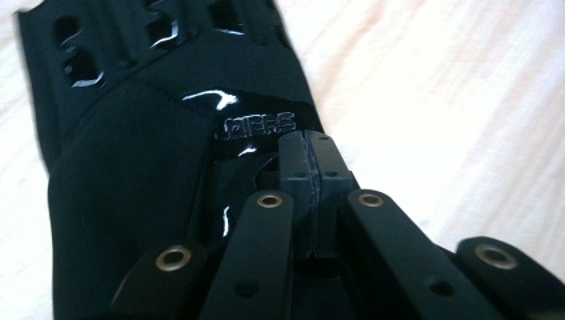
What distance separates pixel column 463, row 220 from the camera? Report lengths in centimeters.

12.1

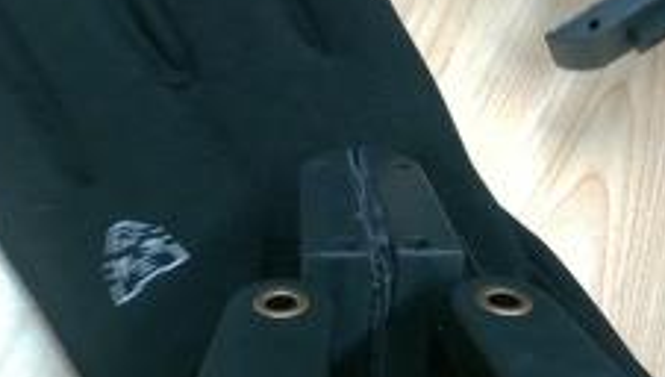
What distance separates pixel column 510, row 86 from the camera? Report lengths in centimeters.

20.8

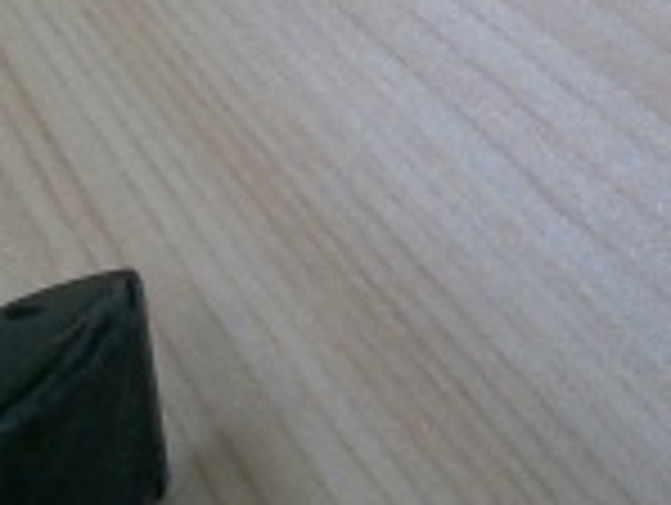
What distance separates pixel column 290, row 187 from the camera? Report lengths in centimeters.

11.7

